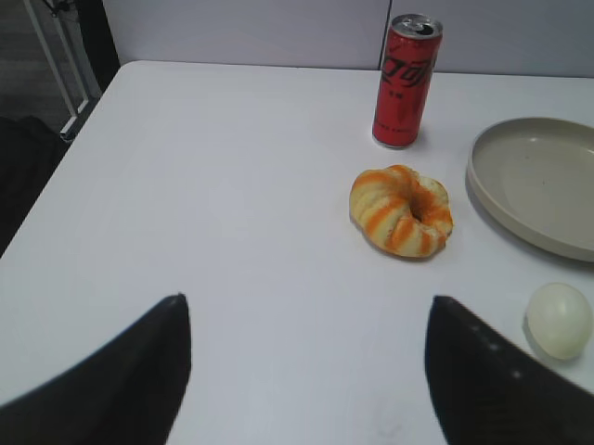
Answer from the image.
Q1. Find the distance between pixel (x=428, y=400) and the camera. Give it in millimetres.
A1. 316 millimetres.

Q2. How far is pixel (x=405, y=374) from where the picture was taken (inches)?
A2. 12.9 inches.

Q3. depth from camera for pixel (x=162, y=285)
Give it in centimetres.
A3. 37.8 centimetres.

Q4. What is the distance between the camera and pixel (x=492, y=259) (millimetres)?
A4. 403 millimetres.

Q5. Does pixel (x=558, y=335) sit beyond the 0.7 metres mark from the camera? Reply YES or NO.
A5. NO.

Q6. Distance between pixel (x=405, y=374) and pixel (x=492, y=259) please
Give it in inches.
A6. 5.6 inches.

